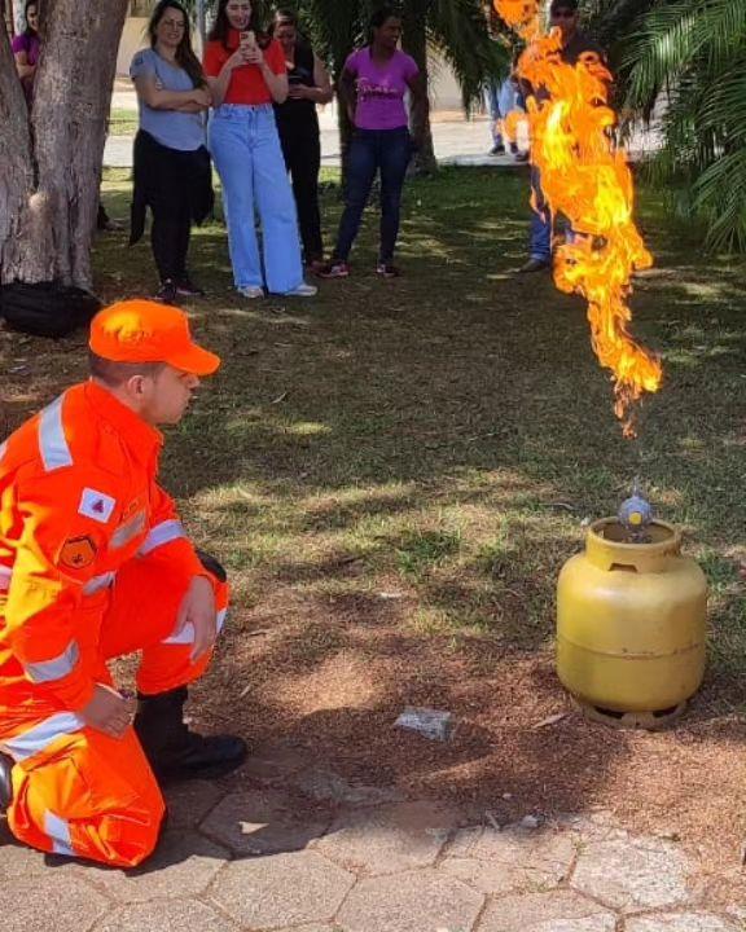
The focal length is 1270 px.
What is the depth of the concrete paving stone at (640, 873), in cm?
289.8
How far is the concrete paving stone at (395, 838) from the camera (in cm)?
307.4
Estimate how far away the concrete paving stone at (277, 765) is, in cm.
343.0
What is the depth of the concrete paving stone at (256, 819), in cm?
314.5
